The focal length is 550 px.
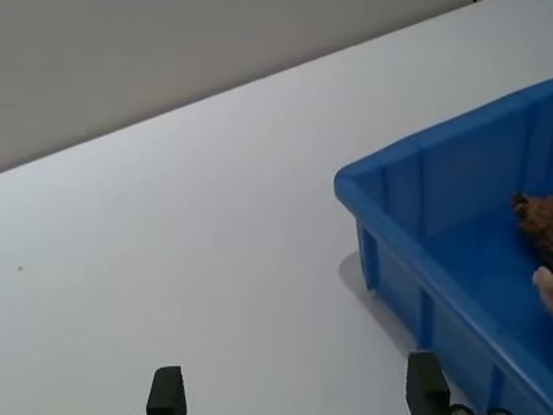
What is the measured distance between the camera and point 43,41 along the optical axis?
412 millimetres

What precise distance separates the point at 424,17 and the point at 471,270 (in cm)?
35.3

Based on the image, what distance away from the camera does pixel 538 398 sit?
171mm

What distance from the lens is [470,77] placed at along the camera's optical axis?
456mm

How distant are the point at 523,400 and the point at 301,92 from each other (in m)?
0.331

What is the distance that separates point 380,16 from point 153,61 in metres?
0.230

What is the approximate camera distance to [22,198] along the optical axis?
0.404m

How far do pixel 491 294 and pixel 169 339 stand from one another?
6.63 inches

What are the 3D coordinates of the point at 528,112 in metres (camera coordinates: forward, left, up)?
(0.293, -0.134, 0.051)

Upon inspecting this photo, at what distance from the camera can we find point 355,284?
309 millimetres

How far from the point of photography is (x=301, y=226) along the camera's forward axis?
1.139 ft

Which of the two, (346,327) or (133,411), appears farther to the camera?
(346,327)

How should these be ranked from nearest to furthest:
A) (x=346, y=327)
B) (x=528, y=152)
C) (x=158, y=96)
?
(x=346, y=327) < (x=528, y=152) < (x=158, y=96)

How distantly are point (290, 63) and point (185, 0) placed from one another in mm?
121

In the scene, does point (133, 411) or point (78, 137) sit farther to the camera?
point (78, 137)

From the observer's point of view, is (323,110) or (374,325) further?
(323,110)

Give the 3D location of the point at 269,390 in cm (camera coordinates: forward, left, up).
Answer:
(26.6, 0.3, -8.8)

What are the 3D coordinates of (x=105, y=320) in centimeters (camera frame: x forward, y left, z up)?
(30.6, 9.6, -6.3)

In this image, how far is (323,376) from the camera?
0.882 ft

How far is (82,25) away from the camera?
420 mm

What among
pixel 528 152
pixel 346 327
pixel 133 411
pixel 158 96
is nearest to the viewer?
pixel 133 411

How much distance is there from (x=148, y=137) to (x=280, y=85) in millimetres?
126

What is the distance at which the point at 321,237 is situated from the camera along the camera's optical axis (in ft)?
1.109
